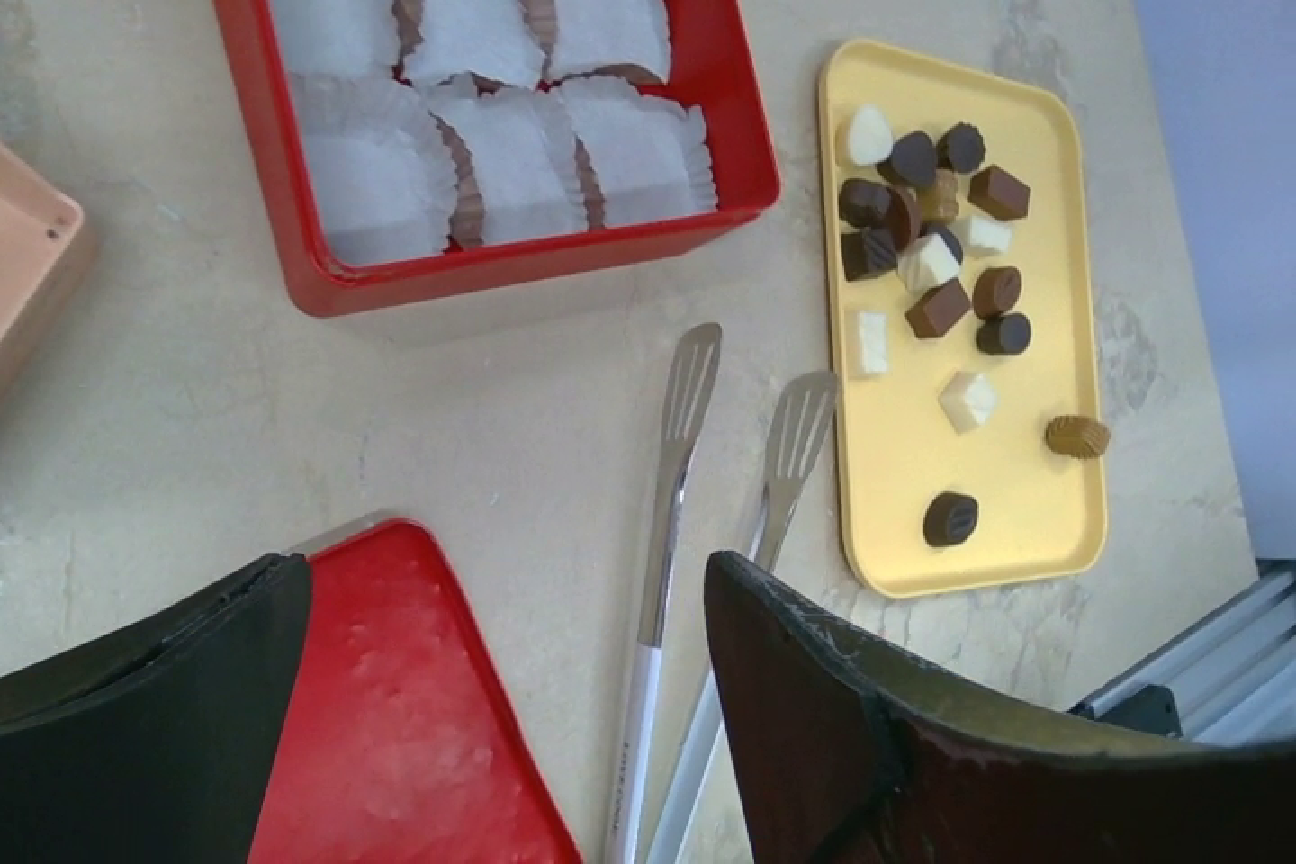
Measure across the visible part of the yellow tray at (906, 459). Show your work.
Real size ≈ 31.1 cm
Opposite edges: (949, 64), (978, 585)
Size in the image = √((978 - 949)² + (585 - 64)²) = 522 px
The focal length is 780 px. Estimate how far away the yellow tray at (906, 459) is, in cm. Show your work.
Depth = focal length · real size / size in the image = 780 · 31.1 / 522 = 46.5 cm
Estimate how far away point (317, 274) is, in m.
0.26
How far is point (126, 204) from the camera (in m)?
0.28
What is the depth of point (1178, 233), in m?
0.57
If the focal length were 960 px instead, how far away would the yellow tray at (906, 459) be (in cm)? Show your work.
Depth = focal length · real size / size in the image = 960 · 31.1 / 522 = 57.2 cm
